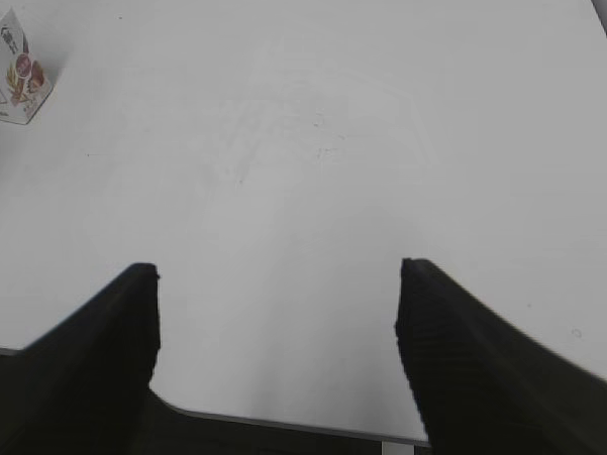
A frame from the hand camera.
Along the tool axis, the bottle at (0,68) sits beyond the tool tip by 12.4 inches.
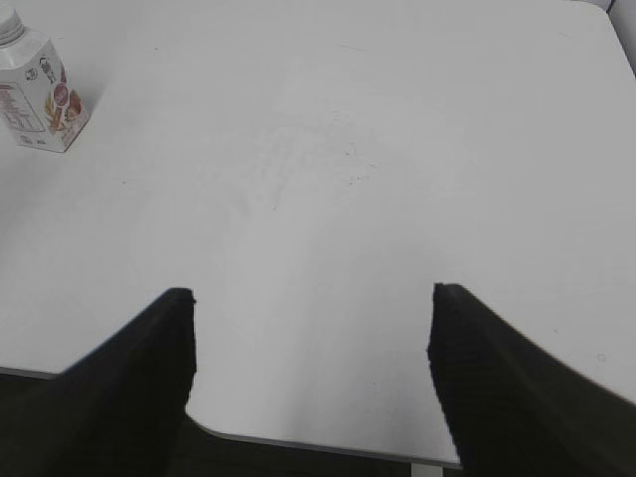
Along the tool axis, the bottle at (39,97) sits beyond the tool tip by 12.5 inches.
